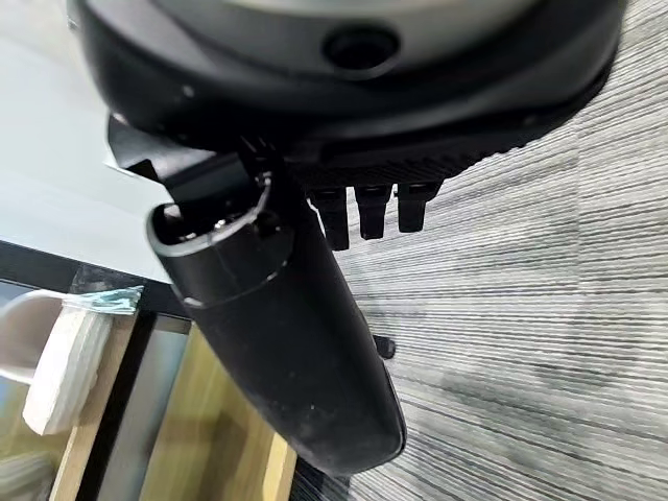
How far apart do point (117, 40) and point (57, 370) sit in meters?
0.296

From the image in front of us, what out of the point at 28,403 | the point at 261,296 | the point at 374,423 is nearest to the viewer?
the point at 261,296

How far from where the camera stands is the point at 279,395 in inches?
2.86

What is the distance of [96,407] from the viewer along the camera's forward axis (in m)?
0.270

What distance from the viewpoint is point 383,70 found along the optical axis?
0.044 m

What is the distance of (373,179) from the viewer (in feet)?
0.244

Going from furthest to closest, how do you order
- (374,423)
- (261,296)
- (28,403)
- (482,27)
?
(28,403)
(374,423)
(261,296)
(482,27)

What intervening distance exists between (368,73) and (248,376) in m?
0.062

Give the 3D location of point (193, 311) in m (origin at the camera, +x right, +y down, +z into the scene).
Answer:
(-0.027, 0.010, 0.062)

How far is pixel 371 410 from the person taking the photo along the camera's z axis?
0.083 meters

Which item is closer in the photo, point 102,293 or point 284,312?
point 284,312

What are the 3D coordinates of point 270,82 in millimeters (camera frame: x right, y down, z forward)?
(-9, -25, 44)

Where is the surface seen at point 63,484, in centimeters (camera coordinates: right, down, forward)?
(-19.5, 16.3, 22.5)

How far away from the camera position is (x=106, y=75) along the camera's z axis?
46 mm

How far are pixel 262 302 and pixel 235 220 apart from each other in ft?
0.054

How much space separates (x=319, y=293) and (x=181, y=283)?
0.027 m

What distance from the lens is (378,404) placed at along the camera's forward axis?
0.084 m

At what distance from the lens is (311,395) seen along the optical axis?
0.074 metres

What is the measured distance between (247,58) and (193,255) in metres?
0.032

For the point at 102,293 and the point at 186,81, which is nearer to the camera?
the point at 186,81

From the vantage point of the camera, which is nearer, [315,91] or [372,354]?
[315,91]

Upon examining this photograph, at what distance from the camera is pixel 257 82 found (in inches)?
1.74
